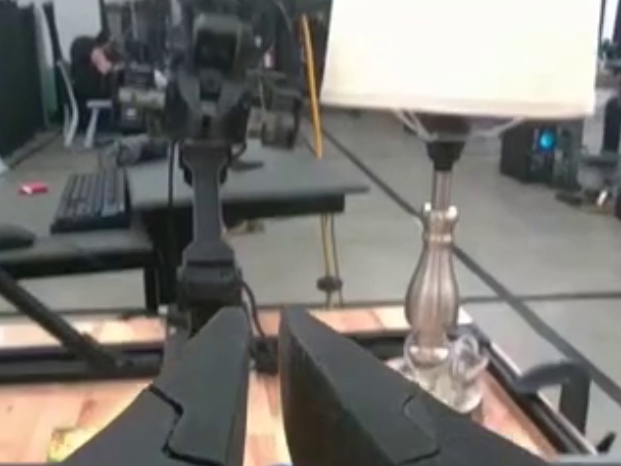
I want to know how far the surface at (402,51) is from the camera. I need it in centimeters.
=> Approximately 60.7 centimeters.
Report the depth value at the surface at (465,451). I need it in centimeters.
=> Approximately 6.5 centimeters.
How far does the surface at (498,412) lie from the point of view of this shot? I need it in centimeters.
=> Approximately 75.4 centimeters.
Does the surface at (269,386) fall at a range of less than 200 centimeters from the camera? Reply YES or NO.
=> YES.
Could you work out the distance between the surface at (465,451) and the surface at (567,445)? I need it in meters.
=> Approximately 0.680 meters.
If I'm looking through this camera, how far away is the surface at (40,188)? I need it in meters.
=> Approximately 1.401 meters.
